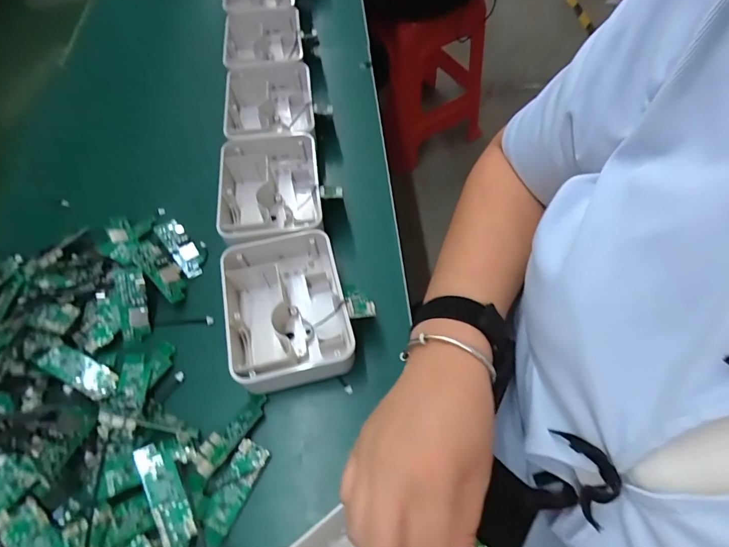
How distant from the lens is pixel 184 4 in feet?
2.998

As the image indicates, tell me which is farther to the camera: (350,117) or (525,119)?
(350,117)

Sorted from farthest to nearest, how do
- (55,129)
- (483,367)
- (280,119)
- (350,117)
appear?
(55,129), (350,117), (280,119), (483,367)

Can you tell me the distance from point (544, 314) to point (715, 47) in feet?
0.497

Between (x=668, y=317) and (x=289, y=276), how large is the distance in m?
0.297

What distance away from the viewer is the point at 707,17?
0.579ft

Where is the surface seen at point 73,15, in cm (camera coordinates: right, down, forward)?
(-53.2, -47.2, 74.7)

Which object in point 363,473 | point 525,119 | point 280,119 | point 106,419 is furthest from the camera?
point 280,119

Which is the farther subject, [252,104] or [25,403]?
[252,104]

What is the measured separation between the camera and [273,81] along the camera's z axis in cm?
51.5

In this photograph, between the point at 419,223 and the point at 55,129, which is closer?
the point at 55,129

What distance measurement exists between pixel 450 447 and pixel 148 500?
0.723 ft

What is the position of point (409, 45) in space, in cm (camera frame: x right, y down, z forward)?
(12.4, -62.1, 110.5)

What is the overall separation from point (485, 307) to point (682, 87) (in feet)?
0.530

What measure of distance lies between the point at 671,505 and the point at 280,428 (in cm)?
25.7

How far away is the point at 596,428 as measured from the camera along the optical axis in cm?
22.2

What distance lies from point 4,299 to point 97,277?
80mm

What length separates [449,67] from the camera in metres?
1.277

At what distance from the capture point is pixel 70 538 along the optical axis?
10.04 inches

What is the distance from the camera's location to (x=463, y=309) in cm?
29.0

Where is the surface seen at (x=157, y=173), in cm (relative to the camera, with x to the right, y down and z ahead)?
(-61.5, -29.7, 121.6)

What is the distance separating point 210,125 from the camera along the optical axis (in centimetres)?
118.4

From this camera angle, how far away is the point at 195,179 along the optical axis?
1276 mm
